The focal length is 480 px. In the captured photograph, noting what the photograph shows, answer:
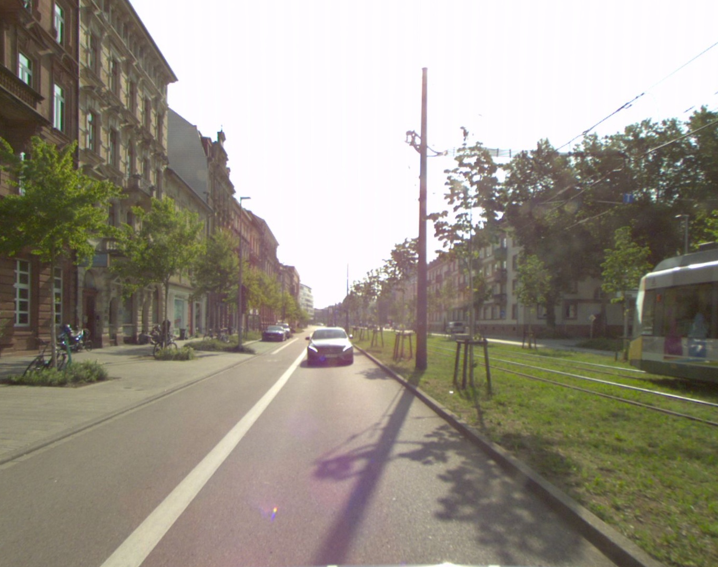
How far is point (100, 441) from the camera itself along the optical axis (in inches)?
264

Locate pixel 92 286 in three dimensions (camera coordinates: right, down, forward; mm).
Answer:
(-13716, 171, 23868)

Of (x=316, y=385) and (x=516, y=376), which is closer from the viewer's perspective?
(x=316, y=385)

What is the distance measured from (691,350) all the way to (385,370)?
27.0 feet

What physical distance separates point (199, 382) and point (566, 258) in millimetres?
47862

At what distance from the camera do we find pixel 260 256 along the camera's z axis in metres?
78.6

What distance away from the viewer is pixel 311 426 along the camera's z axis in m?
7.64

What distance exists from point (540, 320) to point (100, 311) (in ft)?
167

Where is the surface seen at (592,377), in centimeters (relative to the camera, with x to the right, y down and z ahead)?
(741, 305, 1562)

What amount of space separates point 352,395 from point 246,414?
3.09 metres

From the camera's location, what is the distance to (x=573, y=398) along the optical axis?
11081mm

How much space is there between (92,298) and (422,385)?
19.4m

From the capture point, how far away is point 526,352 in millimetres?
27660

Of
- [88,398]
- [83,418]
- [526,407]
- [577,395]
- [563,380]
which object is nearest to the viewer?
[83,418]

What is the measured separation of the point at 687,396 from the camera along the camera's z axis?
11.7 meters

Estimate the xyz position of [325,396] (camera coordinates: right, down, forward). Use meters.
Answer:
(-0.81, 2.61, 10.75)

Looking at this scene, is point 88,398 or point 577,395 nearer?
point 88,398

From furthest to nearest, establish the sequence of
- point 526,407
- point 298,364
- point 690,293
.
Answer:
point 298,364 → point 690,293 → point 526,407

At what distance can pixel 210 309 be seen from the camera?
4529cm

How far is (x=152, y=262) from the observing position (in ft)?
64.6

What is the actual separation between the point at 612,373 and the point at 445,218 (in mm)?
10417

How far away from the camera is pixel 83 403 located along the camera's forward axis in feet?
30.6

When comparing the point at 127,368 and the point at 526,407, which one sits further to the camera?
the point at 127,368
